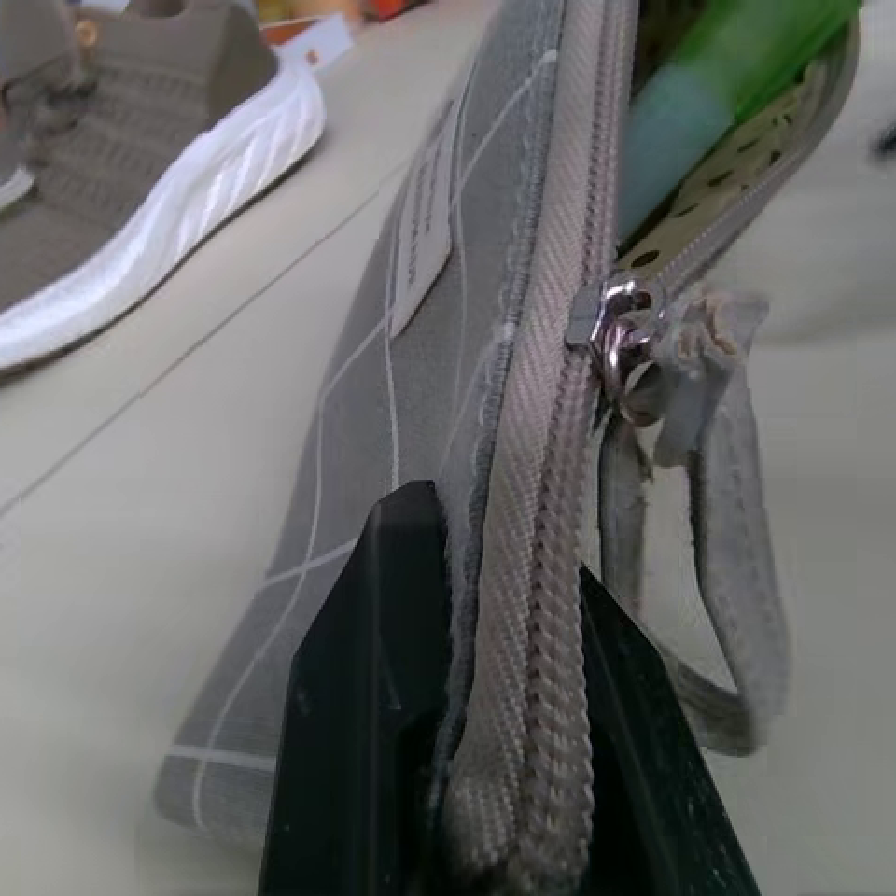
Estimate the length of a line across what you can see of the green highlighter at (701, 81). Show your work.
True size: about 1.6 cm
Edges: (674, 53), (741, 121)
Size in the image = sqrt((741 - 674)^2 + (121 - 53)^2) = 95 px
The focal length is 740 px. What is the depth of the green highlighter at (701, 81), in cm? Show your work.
Depth = focal length * true size / size in the image = 740 * 1.6 / 95 = 12.5 cm
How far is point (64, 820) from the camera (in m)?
0.142
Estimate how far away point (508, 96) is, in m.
0.110
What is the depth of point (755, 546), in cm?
8.0
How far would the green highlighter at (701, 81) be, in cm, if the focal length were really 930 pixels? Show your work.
Depth = focal length * true size / size in the image = 930 * 1.6 / 95 = 15.7 cm
